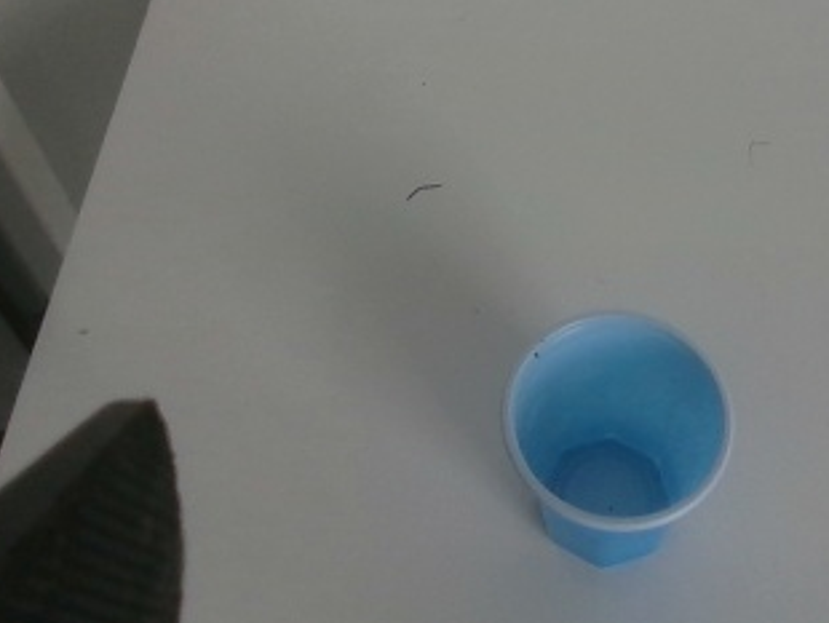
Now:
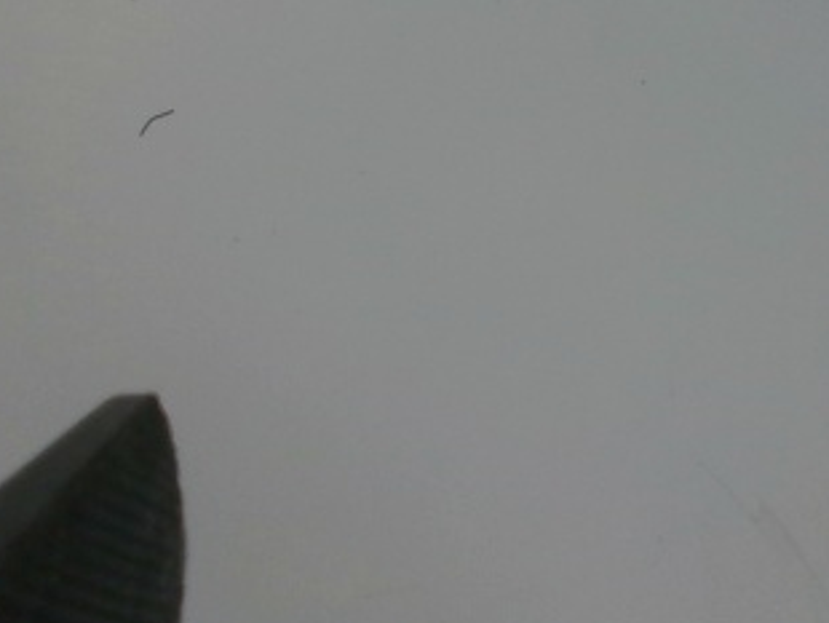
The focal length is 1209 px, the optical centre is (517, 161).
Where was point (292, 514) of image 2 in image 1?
[487, 573]
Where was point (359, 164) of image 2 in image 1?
[602, 274]
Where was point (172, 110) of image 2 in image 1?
[439, 186]
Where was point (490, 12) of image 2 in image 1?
[743, 172]
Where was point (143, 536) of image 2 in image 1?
on the gripper
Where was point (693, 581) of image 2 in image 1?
out of view
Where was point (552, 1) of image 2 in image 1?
[801, 177]
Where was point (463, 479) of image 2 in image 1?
[656, 583]
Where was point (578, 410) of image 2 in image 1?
[776, 547]
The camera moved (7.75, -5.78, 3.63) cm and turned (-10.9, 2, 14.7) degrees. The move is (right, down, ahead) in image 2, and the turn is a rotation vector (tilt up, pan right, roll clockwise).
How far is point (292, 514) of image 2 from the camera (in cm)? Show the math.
In image 1: (487, 573)
Lens distortion: small
Without the rotation = (487, 573) rotated by (10.9, -2, -14.7) degrees = (520, 331)
Parallax in x = 520 - 292 = 228 px
Pixels from centre = 520 - 517 = 3 px
Depth = (focal length * move right - pixels from centre * move ahead) / parallax = (1209 * 7.75 - 3 * 3.63) / 228 = (9369.75 - 10.89) / 228 = 9358.86 / 228 = 41.0 cm
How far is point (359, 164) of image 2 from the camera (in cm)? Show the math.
In image 1: (602, 274)
Lens distortion: small
Without the rotation = (602, 274) rotated by (10.9, -2, -14.7) degrees = (557, 26)
Parallax in x = 557 - 359 = 198 px
Pixels from centre = 557 - 517 = 40 px
Depth = (focal length * move right - pixels from centre * move ahead) / parallax = (1209 * 7.75 - 40 * 3.63) / 198 = (9369.75 - 145.2) / 198 = 9224.55 / 198 = 46.6 cm
